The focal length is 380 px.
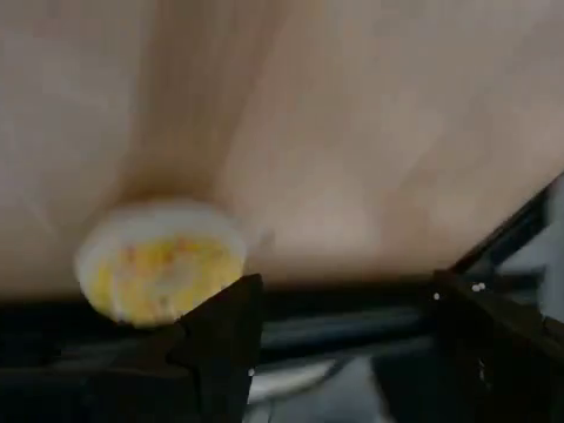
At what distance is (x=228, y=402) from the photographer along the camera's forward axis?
0.075 m

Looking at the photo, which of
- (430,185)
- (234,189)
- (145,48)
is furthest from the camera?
(430,185)

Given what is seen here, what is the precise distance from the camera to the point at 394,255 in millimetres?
208

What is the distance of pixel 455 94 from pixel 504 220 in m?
0.112

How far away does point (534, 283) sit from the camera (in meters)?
0.176

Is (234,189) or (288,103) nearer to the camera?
(288,103)

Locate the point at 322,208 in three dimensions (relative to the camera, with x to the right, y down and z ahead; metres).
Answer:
(0.016, -0.001, 0.153)

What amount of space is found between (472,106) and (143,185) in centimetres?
10.9

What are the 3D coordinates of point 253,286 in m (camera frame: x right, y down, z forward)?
(-0.007, 0.019, 0.096)

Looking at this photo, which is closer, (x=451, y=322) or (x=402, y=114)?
(x=451, y=322)

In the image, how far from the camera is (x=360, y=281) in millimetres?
217

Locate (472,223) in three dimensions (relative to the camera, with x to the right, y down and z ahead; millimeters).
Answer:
(106, 7, 203)

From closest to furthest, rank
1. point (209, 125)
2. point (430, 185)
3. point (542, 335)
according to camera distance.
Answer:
point (542, 335)
point (209, 125)
point (430, 185)

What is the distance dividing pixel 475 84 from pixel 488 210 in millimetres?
99

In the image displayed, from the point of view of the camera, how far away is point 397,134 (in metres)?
0.128

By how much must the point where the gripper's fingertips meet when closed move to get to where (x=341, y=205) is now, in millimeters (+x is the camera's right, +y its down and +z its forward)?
(6, -23, 45)

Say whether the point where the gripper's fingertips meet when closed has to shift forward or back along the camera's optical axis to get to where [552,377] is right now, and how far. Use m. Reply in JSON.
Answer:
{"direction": "back", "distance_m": 0.052}

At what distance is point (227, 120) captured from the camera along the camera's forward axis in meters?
0.106

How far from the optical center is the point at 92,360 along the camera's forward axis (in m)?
0.144

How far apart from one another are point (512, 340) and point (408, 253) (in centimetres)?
14.7

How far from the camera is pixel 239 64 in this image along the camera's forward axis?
9.3 cm

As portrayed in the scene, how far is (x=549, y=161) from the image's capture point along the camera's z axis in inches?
6.71

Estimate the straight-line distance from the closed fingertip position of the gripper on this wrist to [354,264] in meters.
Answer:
0.098

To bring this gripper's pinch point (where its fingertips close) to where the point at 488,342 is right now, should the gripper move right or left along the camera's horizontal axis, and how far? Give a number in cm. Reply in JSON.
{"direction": "right", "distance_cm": 2.4}

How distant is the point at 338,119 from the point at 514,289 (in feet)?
0.460

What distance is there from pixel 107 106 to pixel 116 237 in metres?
0.045

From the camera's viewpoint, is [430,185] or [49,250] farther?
[430,185]
